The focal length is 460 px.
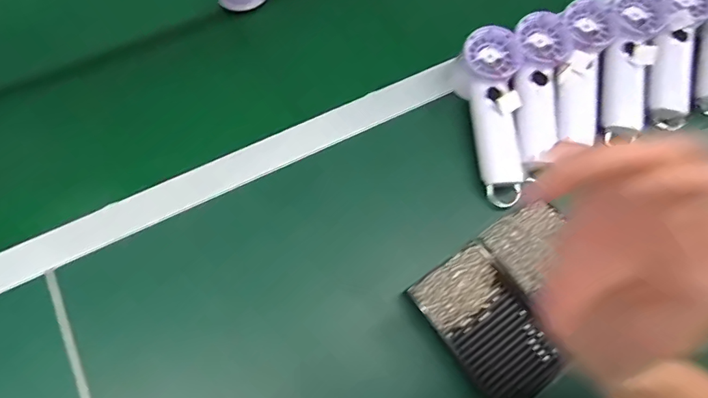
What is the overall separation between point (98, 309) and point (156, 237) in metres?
0.135

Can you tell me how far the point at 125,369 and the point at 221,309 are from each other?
16.5 cm

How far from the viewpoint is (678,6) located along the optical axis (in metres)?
0.577

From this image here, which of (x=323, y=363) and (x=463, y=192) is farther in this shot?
(x=323, y=363)

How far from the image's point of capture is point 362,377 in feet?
2.524

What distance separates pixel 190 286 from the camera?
0.741 meters

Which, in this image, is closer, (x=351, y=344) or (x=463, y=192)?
(x=463, y=192)

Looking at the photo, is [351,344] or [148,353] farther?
[351,344]

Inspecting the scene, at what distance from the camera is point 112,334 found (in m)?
0.658

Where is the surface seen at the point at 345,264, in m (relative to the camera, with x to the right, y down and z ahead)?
(-0.017, 0.113, 0.790)

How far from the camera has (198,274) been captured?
2.460ft

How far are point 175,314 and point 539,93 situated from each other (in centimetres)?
61.3

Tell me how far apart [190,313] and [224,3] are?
0.479 metres

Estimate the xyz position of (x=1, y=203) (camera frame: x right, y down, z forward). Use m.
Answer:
(-0.514, 0.008, 0.627)

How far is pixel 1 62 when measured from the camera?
2.041 ft

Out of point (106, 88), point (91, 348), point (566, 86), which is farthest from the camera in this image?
point (106, 88)

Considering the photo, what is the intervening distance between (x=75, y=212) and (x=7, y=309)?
0.569 feet

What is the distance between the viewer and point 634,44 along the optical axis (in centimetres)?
55.6

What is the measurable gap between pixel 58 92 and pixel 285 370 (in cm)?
57.2

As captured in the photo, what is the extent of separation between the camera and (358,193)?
75.9 cm

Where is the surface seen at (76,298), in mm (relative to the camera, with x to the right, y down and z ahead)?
(-405, 146, 638)

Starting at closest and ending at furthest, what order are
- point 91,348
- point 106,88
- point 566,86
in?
point 566,86
point 91,348
point 106,88

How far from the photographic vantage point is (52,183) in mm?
674
